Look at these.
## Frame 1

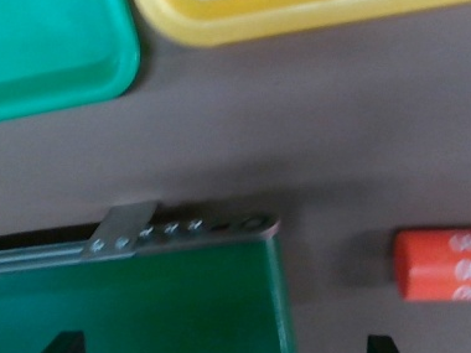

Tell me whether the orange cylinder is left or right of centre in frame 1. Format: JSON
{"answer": "right"}
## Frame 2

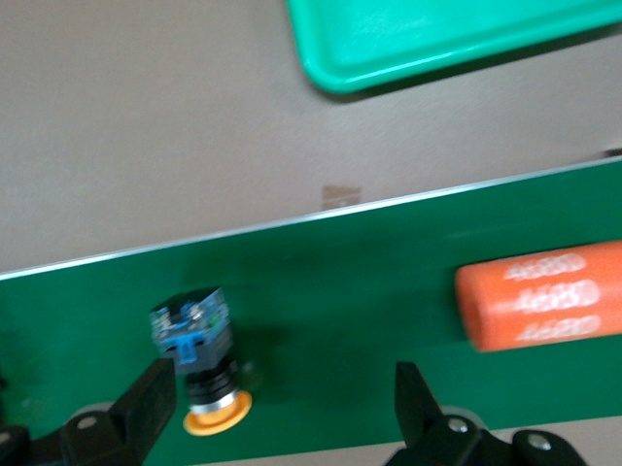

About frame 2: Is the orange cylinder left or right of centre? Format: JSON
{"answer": "right"}
